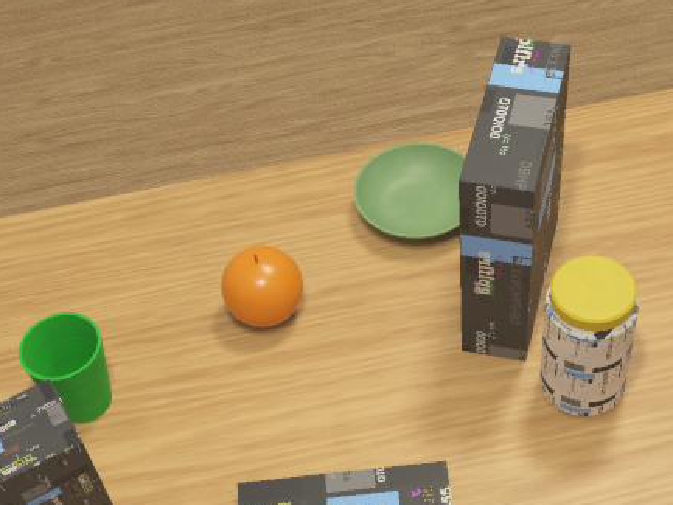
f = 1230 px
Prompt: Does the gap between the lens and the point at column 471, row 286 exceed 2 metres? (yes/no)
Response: No

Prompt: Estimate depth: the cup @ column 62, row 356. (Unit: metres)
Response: 1.103 metres

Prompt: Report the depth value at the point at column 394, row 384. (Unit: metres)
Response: 1.096 metres

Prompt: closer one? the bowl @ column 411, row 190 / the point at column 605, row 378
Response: The point at column 605, row 378

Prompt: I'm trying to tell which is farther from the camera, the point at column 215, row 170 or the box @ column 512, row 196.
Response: The point at column 215, row 170

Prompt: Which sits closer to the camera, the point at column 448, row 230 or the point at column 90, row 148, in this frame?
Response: The point at column 448, row 230

